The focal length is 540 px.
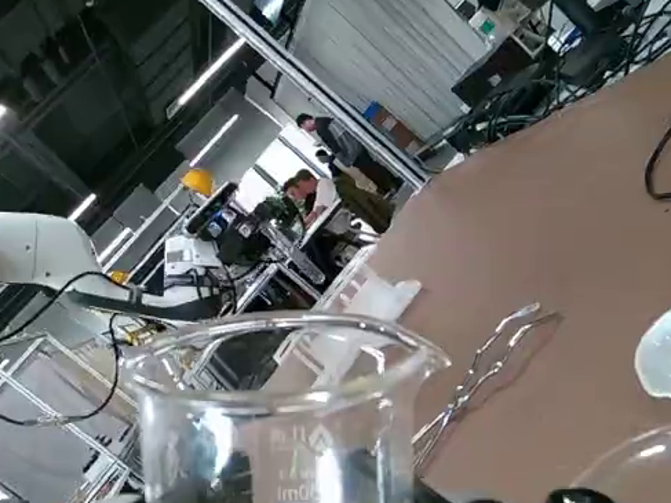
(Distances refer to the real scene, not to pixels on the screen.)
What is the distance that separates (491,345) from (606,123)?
34.3 cm

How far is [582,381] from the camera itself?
14.09 inches

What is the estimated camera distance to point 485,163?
3.261 ft

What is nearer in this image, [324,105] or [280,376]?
[280,376]

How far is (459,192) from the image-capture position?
39.64 inches

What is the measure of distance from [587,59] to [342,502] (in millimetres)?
927

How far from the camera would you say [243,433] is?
0.102 m

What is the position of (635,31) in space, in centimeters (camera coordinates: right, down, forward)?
(44.9, -33.0, 79.8)

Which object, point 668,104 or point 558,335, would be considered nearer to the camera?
point 558,335

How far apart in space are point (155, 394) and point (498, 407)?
36.6 centimetres

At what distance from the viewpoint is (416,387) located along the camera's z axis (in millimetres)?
114

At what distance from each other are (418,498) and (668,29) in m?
0.749

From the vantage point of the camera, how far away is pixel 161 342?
139 mm

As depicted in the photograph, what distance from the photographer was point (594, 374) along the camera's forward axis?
1.155ft

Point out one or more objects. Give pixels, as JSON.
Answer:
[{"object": "small clear glass beaker", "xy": [284, 437]}]

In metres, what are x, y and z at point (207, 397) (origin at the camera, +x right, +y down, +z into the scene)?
(-0.025, 0.028, 0.102)

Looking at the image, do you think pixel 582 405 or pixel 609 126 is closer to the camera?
pixel 582 405

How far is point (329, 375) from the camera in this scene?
0.146m
